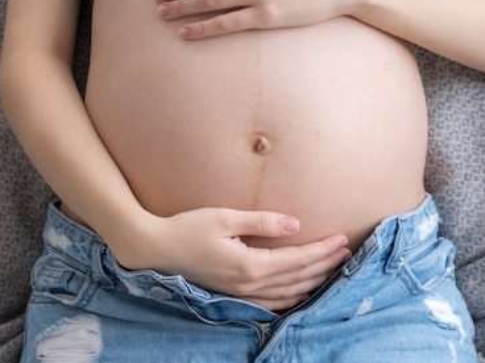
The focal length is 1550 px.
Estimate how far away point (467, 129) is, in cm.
138.0
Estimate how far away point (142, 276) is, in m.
1.246
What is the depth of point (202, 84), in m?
1.259
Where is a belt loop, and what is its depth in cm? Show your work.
Location: (397, 246)
Edges: (392, 272), (402, 216)
Size in pixels = sqrt((402 - 392)^2 + (272 - 216)^2) = 57 px
Real size: about 4.7 cm
Distance from the camera = focal length * real size / size in pixels = 1550 * 4.7 / 57 = 127.8 cm
